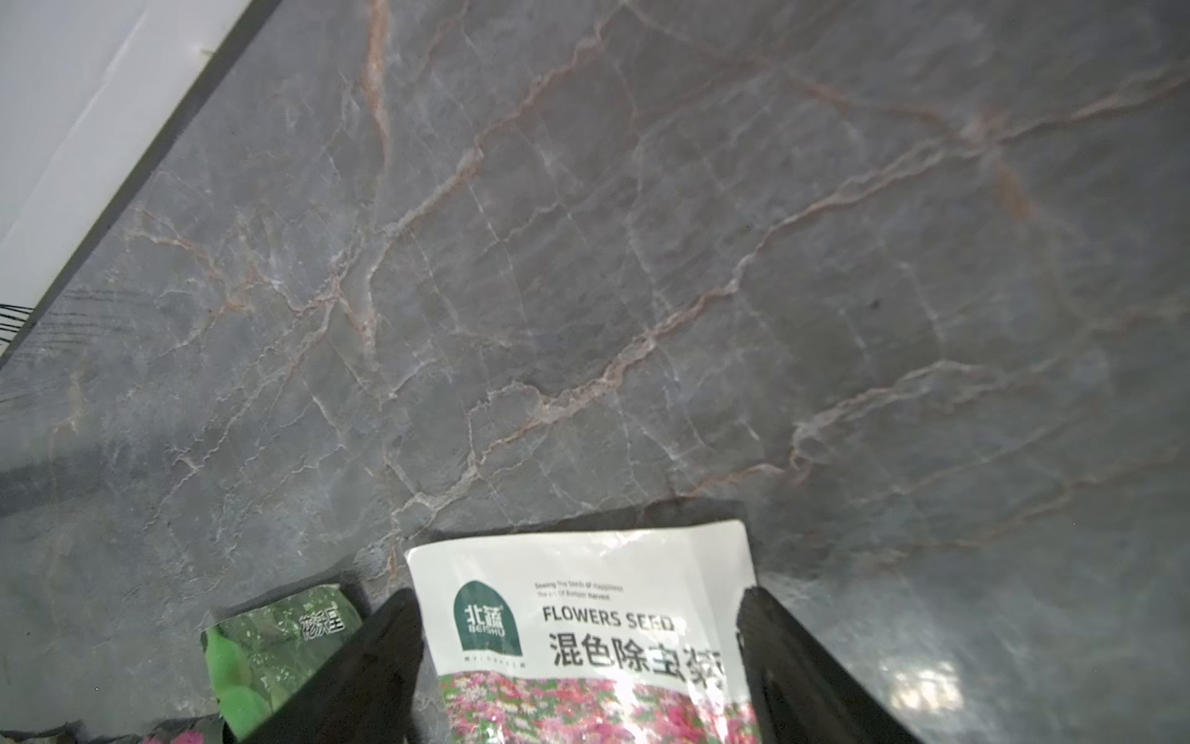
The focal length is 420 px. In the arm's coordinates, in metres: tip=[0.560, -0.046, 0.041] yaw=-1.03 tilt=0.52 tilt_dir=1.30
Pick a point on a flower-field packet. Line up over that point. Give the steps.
Flower-field packet: at (580, 628)
Spot straight below the gripper: (615, 558)
Offset right in the image: about -0.010 m
Offset up in the image: about -0.022 m
Image right, in the arm's axes = (cos(yaw), sin(yaw)) = (cos(-1.03), sin(-1.03)) = (0.515, -0.857)
Image up, in the arm's axes = (-sin(yaw), cos(yaw)) = (0.857, 0.515)
Move = offset right * image right + offset up * image up = -0.010 * (0.515, -0.857) + (-0.022) * (0.857, 0.515) = (-0.024, -0.003) m
Goal = tip + move = (0.560, -0.046) + (-0.024, -0.003) = (0.536, -0.049) m
Distance to move = sqrt((-0.024)^2 + (-0.003)^2) = 0.024 m
Lined up already (within 0.02 m)? 0.024 >= 0.02, so no
